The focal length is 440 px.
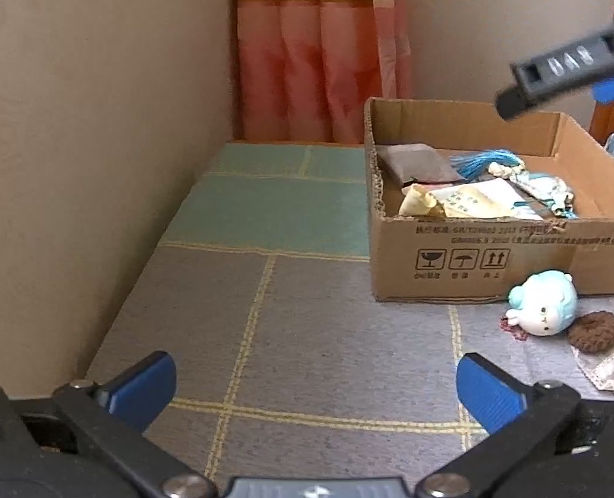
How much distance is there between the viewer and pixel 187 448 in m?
0.237

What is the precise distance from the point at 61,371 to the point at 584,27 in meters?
1.353

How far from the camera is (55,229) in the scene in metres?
0.262

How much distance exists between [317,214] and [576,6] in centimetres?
107.9

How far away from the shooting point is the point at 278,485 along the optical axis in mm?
60

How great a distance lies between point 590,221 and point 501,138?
0.802 feet

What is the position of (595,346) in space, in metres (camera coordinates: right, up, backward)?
(0.199, -0.067, -0.253)

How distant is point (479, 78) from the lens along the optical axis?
108.3cm

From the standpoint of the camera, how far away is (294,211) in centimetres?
42.4

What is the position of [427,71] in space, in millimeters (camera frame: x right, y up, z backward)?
(318, 475, -1083)

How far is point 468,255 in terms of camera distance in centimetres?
29.5

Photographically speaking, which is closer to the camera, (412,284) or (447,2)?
(412,284)

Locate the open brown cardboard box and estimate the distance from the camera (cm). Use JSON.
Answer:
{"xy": [529, 262], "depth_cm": 29.5}

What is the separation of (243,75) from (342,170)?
355 mm

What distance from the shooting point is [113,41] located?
0.313 m

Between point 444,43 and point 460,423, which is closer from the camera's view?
point 460,423

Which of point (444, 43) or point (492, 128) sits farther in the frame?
point (444, 43)

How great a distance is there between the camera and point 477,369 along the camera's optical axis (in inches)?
4.67
